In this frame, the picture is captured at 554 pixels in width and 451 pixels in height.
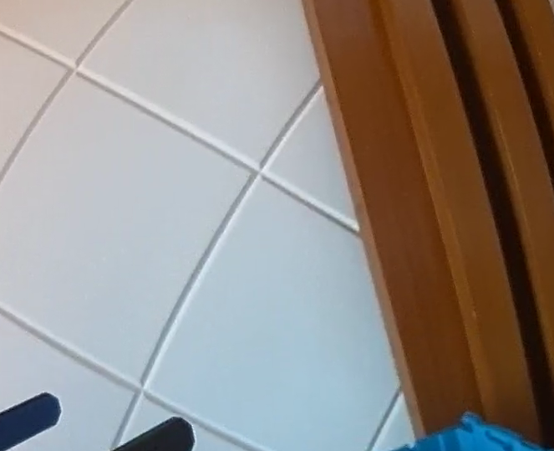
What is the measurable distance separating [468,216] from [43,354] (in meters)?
0.74

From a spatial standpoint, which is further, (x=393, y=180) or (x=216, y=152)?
(x=216, y=152)

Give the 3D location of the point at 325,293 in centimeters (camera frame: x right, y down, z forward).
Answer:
(8.4, 11.7, 88.9)

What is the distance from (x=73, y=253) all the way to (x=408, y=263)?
56.1 cm

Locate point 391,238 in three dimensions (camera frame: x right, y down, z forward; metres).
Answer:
(0.179, 0.019, 0.802)

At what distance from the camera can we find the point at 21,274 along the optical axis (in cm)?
82.6

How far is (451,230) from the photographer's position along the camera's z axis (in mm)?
786

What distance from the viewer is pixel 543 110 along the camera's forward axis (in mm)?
866

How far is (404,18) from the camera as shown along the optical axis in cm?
82.8

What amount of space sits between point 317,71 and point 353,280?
40.1cm

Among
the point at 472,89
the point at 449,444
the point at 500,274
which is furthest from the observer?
the point at 472,89

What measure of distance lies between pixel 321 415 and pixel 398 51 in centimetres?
64.1

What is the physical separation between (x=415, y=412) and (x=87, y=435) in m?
0.57

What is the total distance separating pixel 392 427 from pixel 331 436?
11.6cm

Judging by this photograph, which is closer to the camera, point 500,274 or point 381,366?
point 500,274

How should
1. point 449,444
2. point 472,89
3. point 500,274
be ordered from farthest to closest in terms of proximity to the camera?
point 472,89, point 500,274, point 449,444

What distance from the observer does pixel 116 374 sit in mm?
820

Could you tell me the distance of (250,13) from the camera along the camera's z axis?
0.95 metres

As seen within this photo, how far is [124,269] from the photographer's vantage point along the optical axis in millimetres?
851

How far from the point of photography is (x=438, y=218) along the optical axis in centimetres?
81.1

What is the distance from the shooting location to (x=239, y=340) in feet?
2.81

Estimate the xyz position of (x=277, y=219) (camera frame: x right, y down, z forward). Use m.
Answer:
(0.001, -0.010, 0.898)

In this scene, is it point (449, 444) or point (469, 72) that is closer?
point (449, 444)
